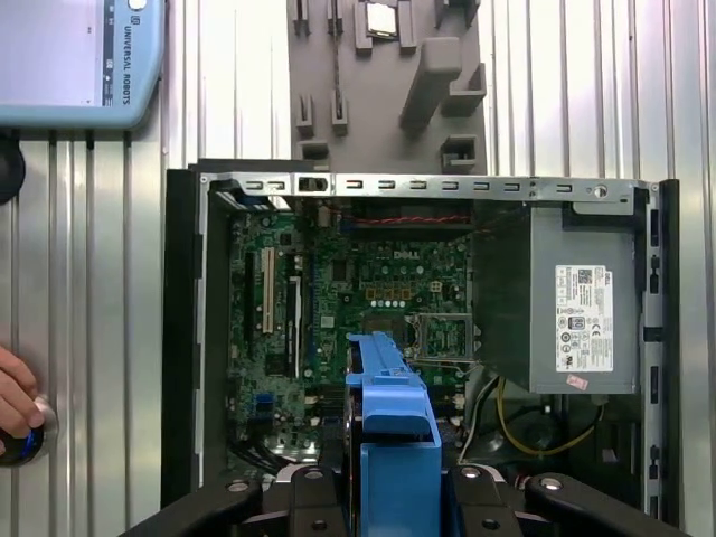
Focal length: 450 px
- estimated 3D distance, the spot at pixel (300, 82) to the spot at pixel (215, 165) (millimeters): 199
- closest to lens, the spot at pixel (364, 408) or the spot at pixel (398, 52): spot at pixel (364, 408)
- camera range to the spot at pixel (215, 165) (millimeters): 325
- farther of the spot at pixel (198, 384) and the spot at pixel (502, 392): spot at pixel (502, 392)
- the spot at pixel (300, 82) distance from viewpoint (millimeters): 473
